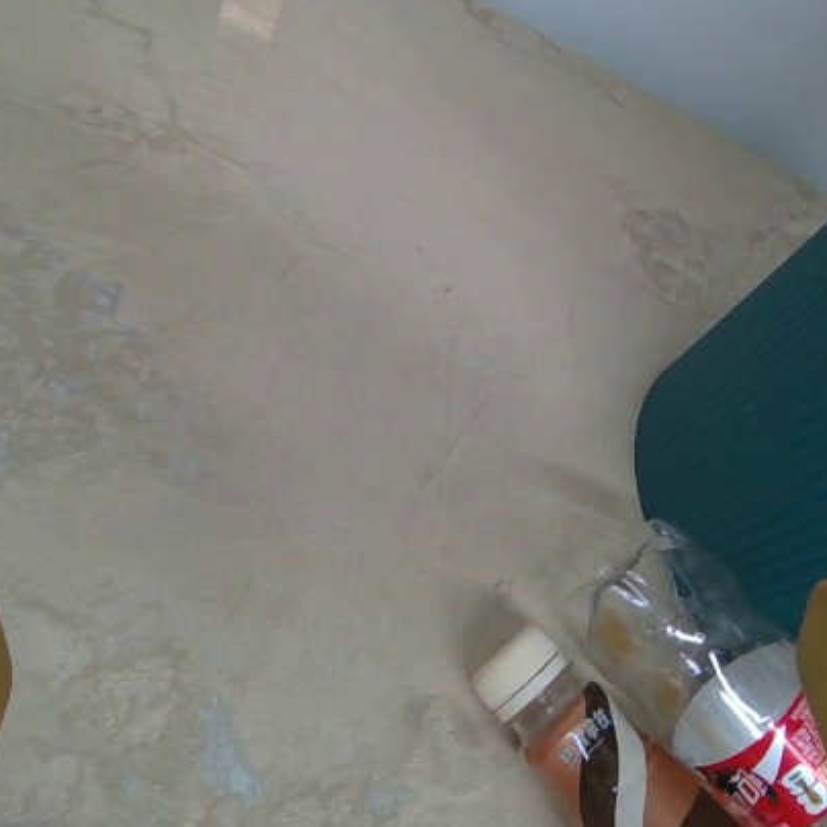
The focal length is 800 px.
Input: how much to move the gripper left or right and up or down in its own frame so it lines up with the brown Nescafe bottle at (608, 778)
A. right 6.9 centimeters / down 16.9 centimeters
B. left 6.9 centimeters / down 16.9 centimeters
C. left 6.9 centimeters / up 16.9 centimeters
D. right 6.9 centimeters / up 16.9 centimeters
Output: A
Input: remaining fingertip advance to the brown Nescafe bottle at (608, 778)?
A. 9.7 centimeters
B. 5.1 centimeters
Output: A
